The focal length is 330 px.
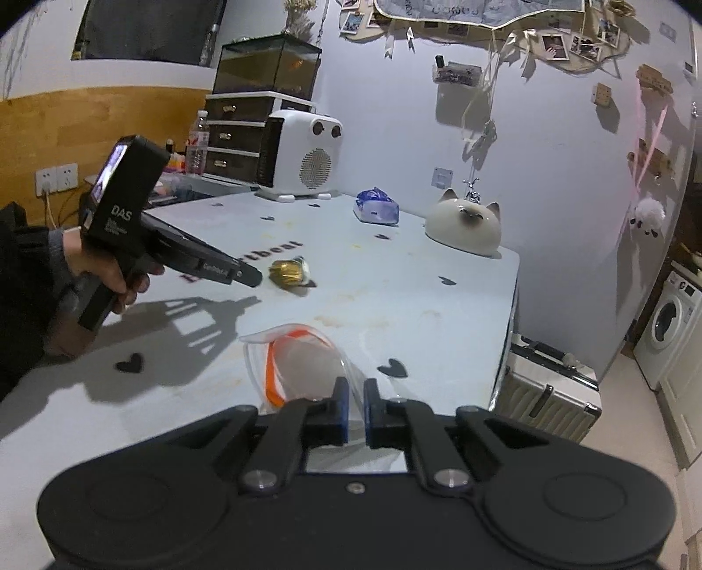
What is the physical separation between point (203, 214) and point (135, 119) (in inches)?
30.32

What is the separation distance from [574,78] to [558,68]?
0.049 metres

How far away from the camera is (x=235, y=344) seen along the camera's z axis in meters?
0.274

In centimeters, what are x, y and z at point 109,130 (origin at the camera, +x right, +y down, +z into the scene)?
(-88.9, -62.3, 77.9)

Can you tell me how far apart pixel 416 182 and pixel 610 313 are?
675 millimetres

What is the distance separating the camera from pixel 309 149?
2.478 ft

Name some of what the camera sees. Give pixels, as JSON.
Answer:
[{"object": "clear plastic bag", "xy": [307, 360]}]

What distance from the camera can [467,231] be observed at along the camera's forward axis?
654mm

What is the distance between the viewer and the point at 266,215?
64.2 centimetres

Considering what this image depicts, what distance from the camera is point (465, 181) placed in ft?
2.682

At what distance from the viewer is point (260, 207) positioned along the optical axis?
69.2 centimetres

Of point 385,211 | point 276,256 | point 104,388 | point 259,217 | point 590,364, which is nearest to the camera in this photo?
point 104,388

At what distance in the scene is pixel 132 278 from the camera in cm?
21.7

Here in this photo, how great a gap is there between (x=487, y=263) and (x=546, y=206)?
0.289m

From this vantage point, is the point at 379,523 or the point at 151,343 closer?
the point at 379,523

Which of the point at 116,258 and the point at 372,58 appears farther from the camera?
the point at 372,58

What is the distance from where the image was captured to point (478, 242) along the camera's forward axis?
26.00 inches

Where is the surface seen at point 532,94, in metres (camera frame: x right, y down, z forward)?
(0.454, -0.549, 0.633)
